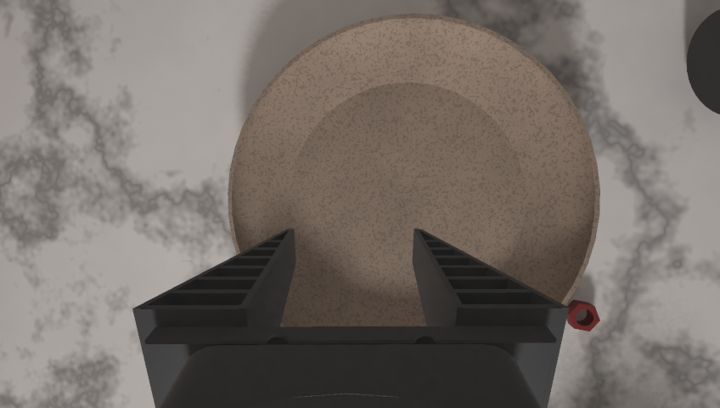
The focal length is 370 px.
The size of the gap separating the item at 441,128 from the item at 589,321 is 2.3 cm.
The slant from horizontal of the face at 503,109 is 25 deg.
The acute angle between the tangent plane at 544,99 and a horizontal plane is 45 deg.
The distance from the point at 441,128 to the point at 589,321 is 15.1 cm.
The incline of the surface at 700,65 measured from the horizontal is 90 deg.
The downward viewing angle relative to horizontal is 83 deg.
